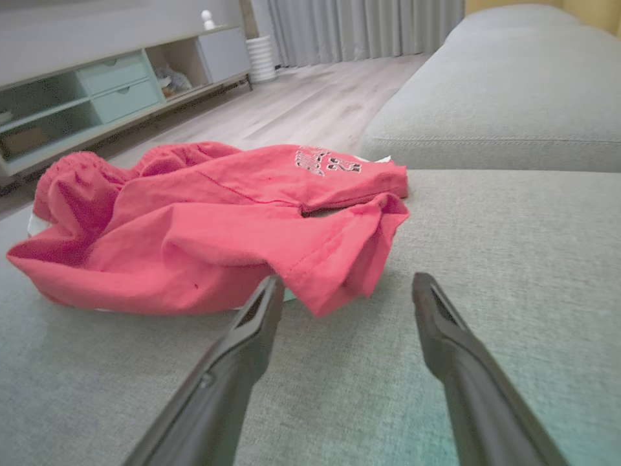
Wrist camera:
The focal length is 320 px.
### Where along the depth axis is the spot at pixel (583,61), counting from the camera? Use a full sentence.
The range from the camera to the spot at pixel (583,61) is 22.5 in.

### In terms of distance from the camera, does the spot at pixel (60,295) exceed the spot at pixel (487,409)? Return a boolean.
True

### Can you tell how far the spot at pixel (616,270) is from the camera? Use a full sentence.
From the lens, the spot at pixel (616,270) is about 5.8 in away.

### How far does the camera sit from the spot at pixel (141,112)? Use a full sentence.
The camera is separated from the spot at pixel (141,112) by 81.4 in.

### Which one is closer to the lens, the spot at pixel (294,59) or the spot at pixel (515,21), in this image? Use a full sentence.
Comparing the spot at pixel (294,59) with the spot at pixel (515,21), the nearer to the camera is the spot at pixel (515,21).

